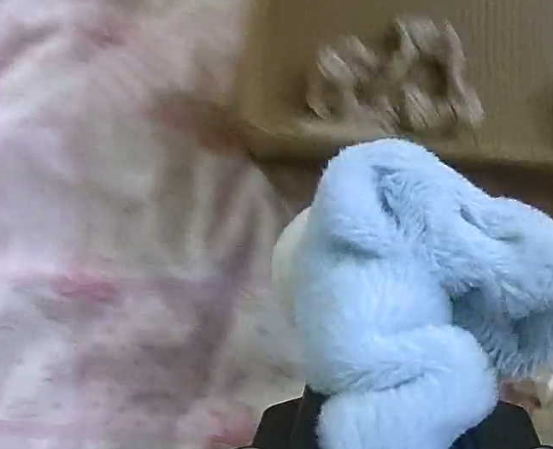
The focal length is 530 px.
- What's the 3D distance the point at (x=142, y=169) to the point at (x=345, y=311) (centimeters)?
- It comes to 15cm.
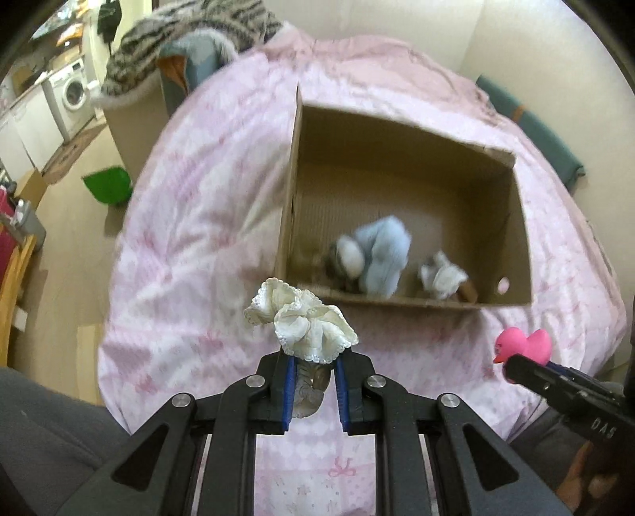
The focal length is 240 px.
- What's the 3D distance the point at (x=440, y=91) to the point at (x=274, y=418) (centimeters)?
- It comes to 137cm.
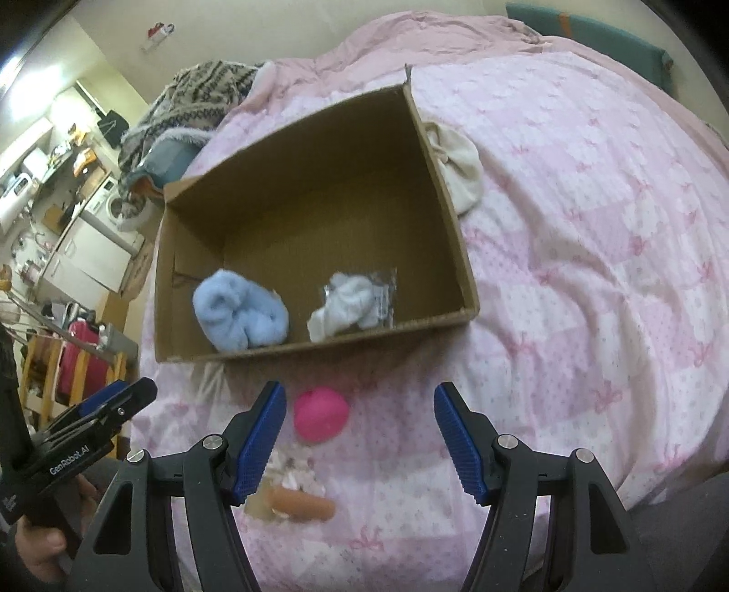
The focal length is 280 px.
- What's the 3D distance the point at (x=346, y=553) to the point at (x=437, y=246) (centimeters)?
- It comes to 26cm.
